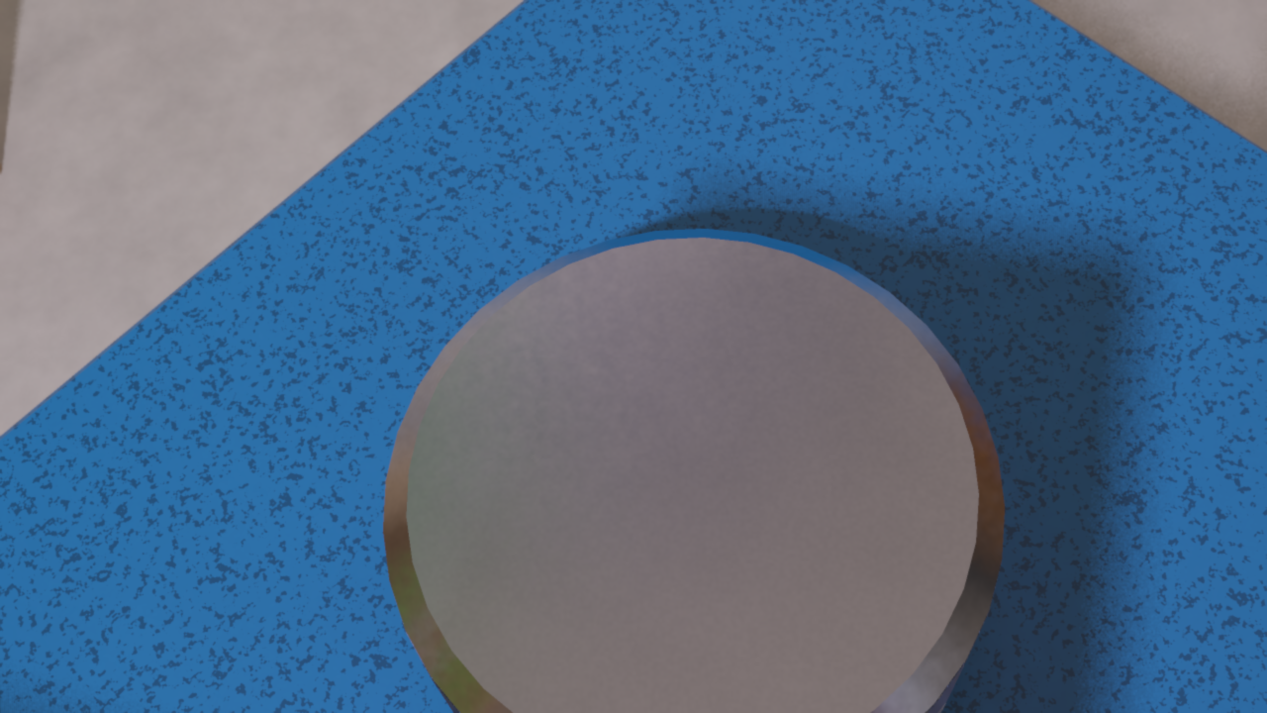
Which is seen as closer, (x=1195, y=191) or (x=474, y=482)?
(x=474, y=482)

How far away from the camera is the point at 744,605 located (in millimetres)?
200

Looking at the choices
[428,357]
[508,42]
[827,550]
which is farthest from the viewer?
[508,42]

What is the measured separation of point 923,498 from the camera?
205 mm

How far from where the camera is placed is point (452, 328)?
0.856ft

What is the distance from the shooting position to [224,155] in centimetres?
134.5

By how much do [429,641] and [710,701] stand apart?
0.124ft

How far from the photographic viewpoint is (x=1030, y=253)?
26.1cm

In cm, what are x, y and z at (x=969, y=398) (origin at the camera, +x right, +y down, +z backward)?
(4.7, 0.6, -21.4)

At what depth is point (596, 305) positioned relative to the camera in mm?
221

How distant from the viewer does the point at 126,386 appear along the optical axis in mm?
260

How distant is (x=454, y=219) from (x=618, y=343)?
0.210ft

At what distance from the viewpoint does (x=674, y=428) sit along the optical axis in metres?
0.212

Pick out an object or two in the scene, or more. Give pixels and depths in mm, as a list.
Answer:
- can (694,491): 207 mm

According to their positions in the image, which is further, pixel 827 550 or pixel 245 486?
pixel 245 486

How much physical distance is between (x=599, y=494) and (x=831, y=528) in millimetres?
31

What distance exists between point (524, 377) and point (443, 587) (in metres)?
0.032

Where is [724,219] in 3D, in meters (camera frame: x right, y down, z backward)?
(0.016, -0.024, -0.268)
